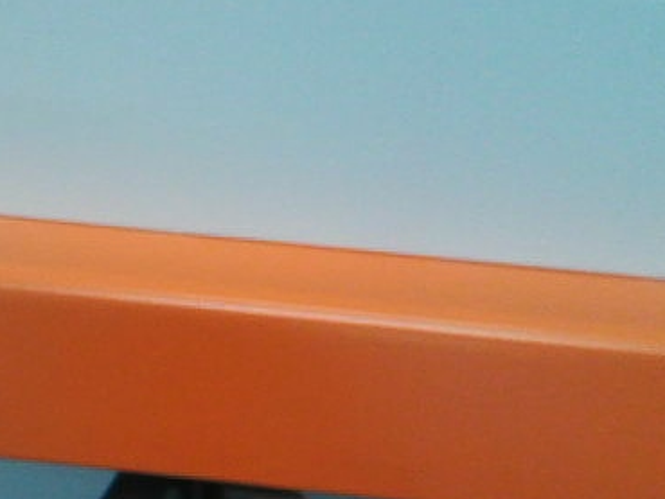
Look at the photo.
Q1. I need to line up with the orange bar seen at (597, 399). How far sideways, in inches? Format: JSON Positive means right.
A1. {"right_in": 1.6}

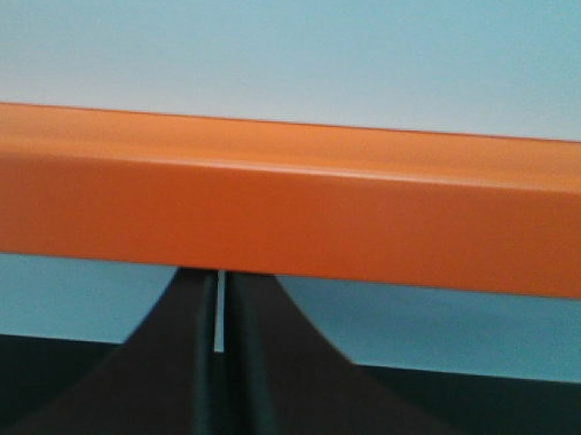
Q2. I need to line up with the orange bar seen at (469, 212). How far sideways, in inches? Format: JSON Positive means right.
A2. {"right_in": 1.6}

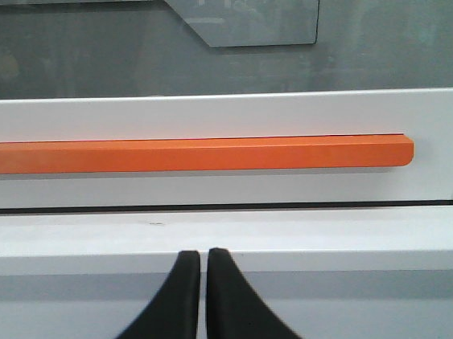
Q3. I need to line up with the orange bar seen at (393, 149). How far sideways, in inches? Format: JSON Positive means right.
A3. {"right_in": 6.2}

